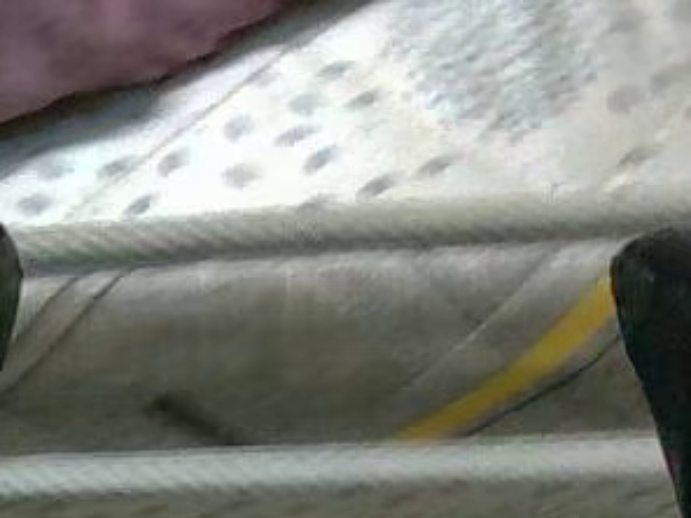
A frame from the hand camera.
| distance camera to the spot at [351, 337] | 248 millimeters |
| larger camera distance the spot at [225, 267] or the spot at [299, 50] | the spot at [299, 50] |
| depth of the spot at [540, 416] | 262 millimeters |
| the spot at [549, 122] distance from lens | 267 millimeters |
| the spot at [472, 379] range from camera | 254 millimeters |
